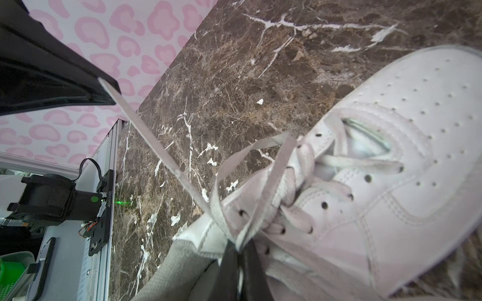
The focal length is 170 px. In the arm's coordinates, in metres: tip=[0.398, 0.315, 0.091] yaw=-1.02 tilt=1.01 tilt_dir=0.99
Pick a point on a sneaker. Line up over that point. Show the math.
Sneaker: pixel (364, 204)
Where the gripper would land: (291, 239)
Gap right in the picture: about 0.063 m
Gap up in the picture: about 0.019 m
Picture right, in the arm's axes = (cos(yaw), sin(yaw)) = (cos(-1.02), sin(-1.02)) = (0.523, -0.852)
Picture up, in the arm's axes = (-sin(yaw), cos(yaw)) = (0.852, 0.523)
Move = gap right * picture right + gap up * picture up = 0.063 * (0.523, -0.852) + 0.019 * (0.852, 0.523) = (0.049, -0.044) m
New position = tip + move = (0.398, 0.315) + (0.049, -0.044) = (0.447, 0.271) m
Distance to move = sqrt(0.049^2 + (-0.044)^2) = 0.066 m
Lined up to begin with (within 0.02 m)? 0.066 >= 0.02, so no
